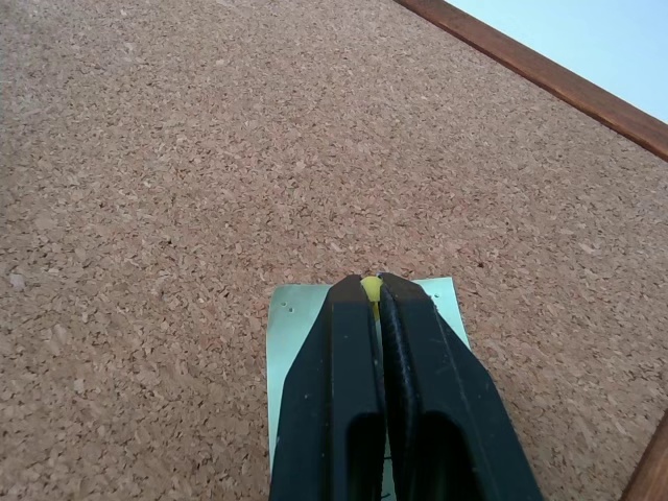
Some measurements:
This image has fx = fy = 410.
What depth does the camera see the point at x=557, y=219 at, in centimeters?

13.0 cm

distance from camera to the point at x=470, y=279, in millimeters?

115 mm

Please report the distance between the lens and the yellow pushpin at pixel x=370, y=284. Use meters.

0.096 m

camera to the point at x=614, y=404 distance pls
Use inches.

3.9 in

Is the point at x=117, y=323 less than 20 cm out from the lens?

yes

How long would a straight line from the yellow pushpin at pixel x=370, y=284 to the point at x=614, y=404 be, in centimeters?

6.8 cm

